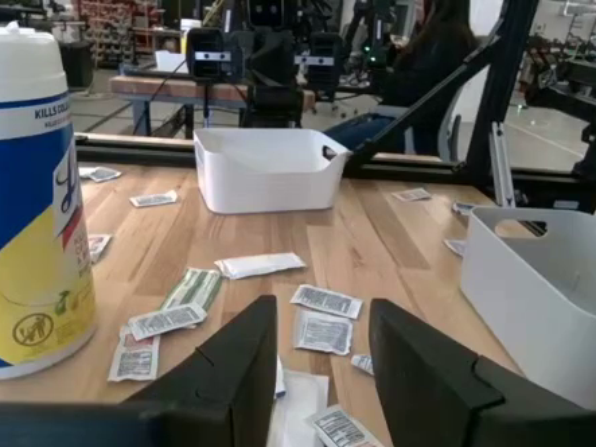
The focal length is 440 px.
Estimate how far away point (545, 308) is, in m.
0.306
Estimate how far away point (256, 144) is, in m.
0.675
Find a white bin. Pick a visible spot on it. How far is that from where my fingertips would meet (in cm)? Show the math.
Where the fingertips would meet: pixel (333, 322), depth: about 11.0 cm
White bin: pixel (291, 179), depth: about 57.0 cm
Forward = object depth - fingertip depth = 57.0 - 11.0 = 46.0 cm
Right of the fingertips: about -1.2 cm
Down from the fingertips: about -10.6 cm
Total distance = sqrt(forward^2 + right^2 + down^2) = sqrt(46.0^2 + (-1.2)^2 + (-10.6)^2) = 47.2 cm
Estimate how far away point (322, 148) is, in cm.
67.7
